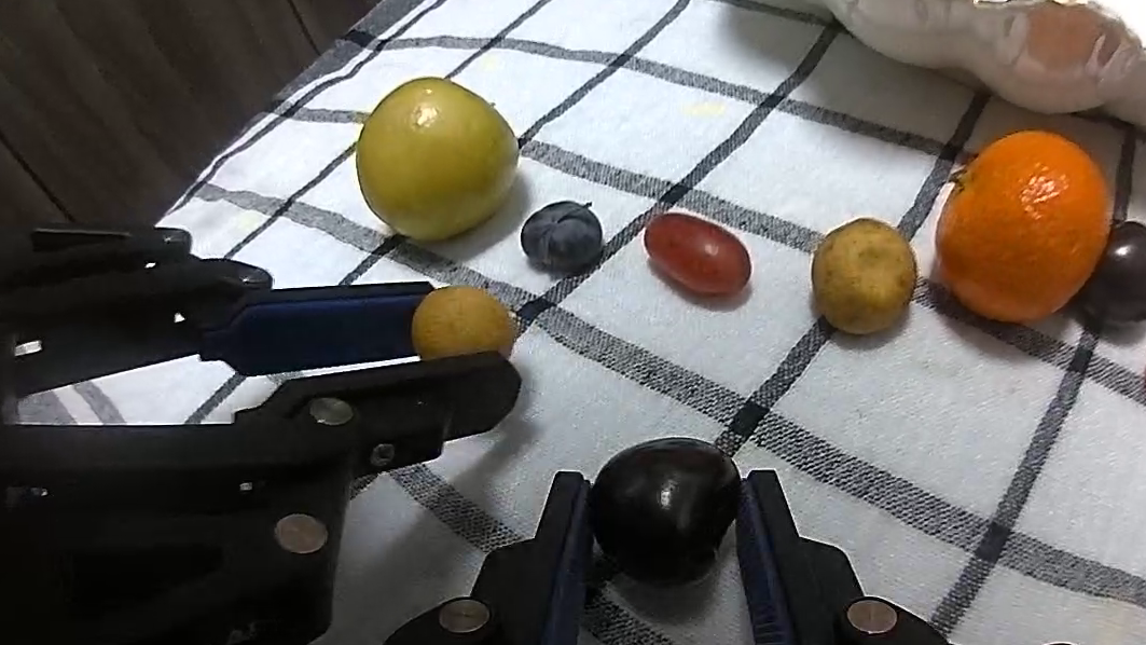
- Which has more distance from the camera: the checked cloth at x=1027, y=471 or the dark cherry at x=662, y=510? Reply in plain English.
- Measured from the camera, the farther of the dark cherry at x=662, y=510 and the checked cloth at x=1027, y=471 is the checked cloth.
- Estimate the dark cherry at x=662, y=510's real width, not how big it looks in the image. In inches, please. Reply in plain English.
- The span of the dark cherry at x=662, y=510 from edge to edge is 0.9 inches.
